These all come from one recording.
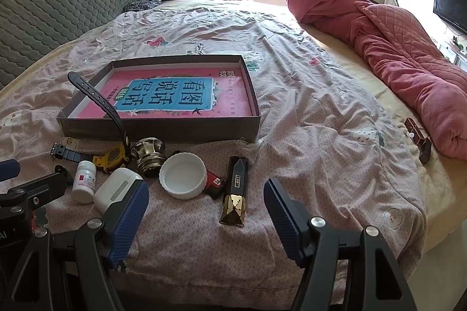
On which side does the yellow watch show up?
Left
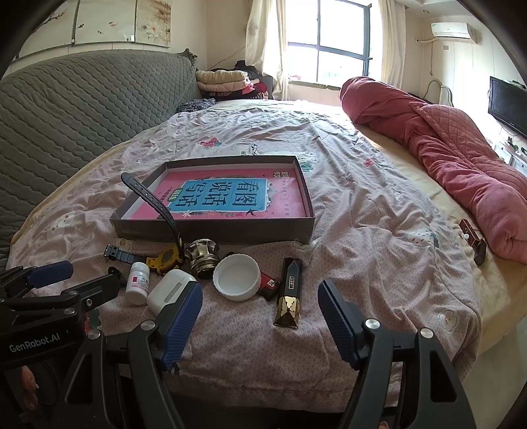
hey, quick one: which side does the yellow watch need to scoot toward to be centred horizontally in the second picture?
Right
